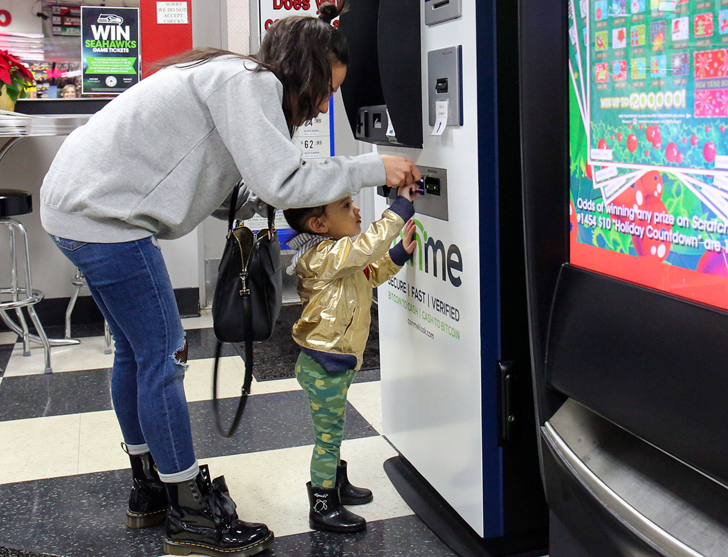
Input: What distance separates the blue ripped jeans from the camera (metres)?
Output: 3.02 m
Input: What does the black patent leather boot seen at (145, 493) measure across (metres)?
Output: 0.10 m
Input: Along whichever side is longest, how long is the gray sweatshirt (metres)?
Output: 0.84 m
